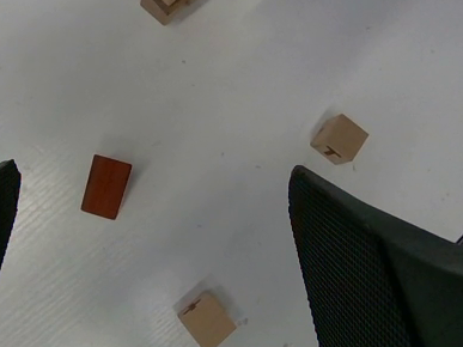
Query: If this picture were rotated 180 degrees, would the small dark-brown rectangular wooden block located at [108, 176] end up to the left or right of the cube located at [340, 138]?
Result: Right.
Query: Dragging the small dark-brown rectangular wooden block located at [108, 176] to the right in the image: toward the centre or away from the centre?
Result: Toward the centre.
Query: Suppose the picture is shown in a mirror. Does the cube located at [340, 138] then appear on the left?
Result: Yes.
